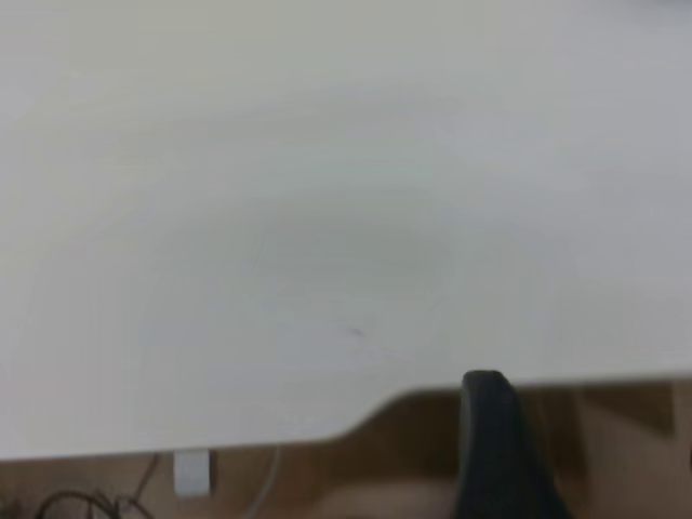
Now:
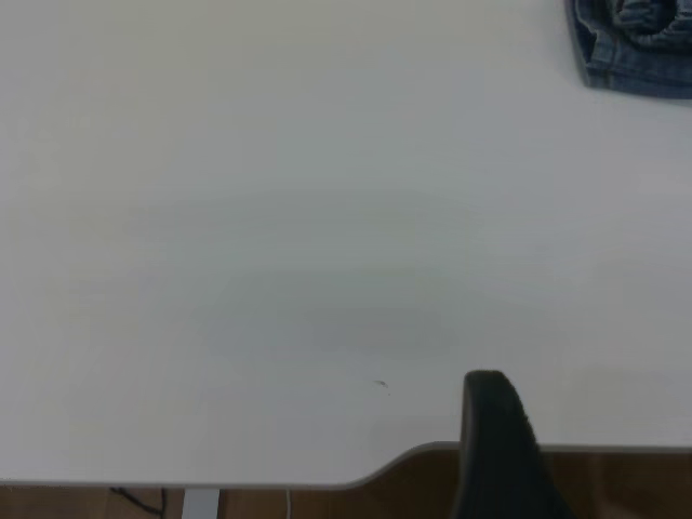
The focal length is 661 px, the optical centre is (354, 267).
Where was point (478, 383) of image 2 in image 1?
on the gripper
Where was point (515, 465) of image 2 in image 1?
on the gripper
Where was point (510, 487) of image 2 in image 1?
on the gripper
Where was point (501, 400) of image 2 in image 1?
on the gripper
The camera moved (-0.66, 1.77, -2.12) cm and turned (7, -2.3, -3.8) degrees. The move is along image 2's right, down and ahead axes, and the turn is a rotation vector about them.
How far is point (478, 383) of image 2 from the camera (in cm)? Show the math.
Same point in image 1: it moves with the camera, so can't triangulate
Depth ≈ 11.9 cm
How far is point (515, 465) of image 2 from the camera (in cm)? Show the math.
Same point in image 1: it moves with the camera, so can't triangulate
Depth ≈ 9.2 cm
